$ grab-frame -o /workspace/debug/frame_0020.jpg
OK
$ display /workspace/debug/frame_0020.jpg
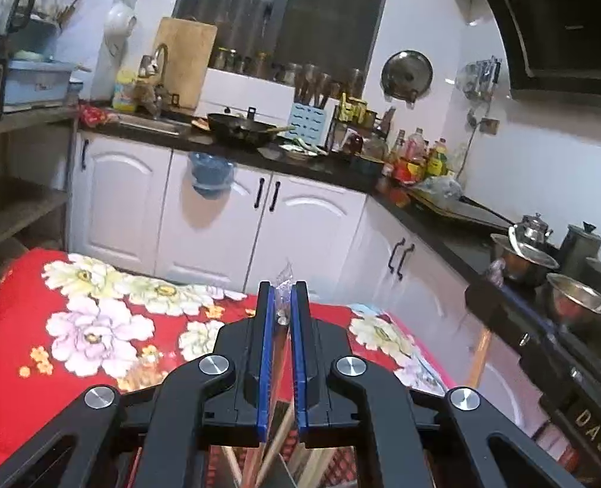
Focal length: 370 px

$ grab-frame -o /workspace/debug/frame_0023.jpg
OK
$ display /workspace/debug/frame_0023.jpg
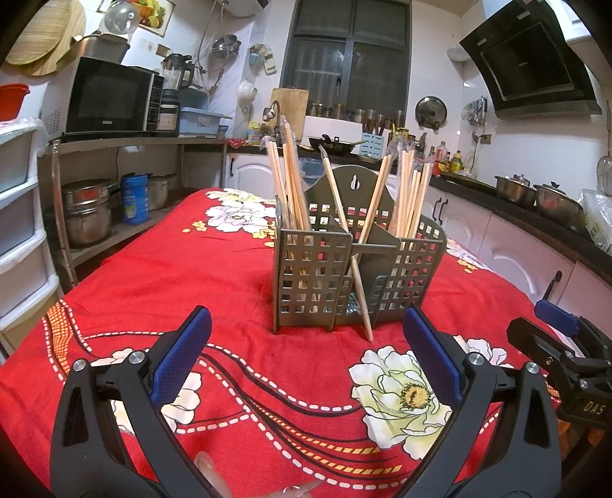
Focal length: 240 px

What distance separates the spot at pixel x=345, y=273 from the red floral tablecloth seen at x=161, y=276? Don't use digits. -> twenty-three centimetres
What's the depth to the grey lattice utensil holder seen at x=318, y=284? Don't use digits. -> twenty-two centimetres
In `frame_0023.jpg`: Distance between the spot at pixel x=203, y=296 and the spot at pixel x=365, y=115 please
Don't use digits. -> one hundred ninety-nine centimetres
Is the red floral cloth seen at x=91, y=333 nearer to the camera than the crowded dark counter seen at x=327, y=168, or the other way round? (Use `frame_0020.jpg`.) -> the red floral cloth
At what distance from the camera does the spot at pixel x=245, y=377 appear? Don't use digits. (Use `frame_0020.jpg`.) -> eight centimetres
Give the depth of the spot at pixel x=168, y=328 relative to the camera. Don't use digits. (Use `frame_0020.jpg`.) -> fifty-three centimetres
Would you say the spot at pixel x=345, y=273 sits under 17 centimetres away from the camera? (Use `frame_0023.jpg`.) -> no
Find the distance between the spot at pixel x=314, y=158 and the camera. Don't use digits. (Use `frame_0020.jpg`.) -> one hundred sixty-two centimetres
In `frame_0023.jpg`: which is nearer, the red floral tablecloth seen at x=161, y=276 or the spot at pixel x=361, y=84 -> the red floral tablecloth seen at x=161, y=276
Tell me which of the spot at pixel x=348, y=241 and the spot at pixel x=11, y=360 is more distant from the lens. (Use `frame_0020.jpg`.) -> the spot at pixel x=348, y=241
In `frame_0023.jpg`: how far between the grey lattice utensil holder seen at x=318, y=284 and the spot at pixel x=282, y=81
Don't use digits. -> two hundred twelve centimetres
